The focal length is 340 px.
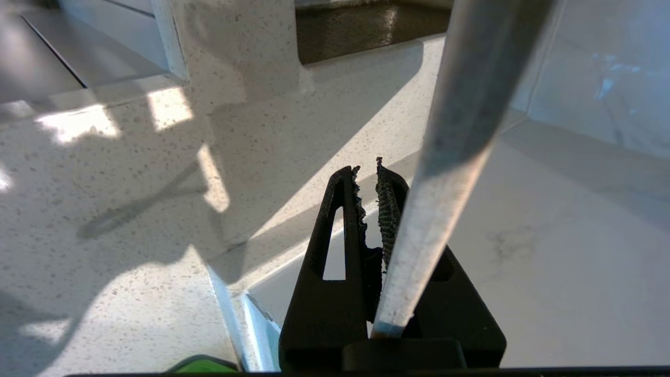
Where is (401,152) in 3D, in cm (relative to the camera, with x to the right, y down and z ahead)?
(9.2, -5.2, 47.8)

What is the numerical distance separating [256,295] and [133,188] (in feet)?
0.474

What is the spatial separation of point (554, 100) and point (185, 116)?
61.3 cm

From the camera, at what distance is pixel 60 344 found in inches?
10.66

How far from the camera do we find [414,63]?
41.3 cm

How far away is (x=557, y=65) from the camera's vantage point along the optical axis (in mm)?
572

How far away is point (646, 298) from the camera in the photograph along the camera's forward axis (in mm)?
333

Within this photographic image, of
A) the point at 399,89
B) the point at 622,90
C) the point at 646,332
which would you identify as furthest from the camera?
the point at 622,90

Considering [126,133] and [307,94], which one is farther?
[307,94]

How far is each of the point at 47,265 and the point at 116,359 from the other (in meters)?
0.130

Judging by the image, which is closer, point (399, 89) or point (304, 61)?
point (304, 61)

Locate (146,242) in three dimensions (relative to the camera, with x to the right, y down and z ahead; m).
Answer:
(-0.159, 0.045, 0.281)

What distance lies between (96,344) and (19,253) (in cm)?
11.7

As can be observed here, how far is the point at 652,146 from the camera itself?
1.734 ft

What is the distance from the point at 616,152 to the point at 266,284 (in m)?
0.585

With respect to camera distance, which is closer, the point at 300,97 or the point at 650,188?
the point at 300,97

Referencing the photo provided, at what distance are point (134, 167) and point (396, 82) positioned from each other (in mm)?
293

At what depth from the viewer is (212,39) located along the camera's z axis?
0.797 feet

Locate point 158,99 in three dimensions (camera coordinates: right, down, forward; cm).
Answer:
(-12.5, -6.3, 23.6)

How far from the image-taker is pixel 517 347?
0.295 metres

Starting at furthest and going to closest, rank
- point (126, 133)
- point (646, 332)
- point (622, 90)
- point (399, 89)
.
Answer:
point (622, 90)
point (399, 89)
point (646, 332)
point (126, 133)

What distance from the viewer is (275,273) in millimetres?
340

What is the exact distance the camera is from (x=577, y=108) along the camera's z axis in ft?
1.884
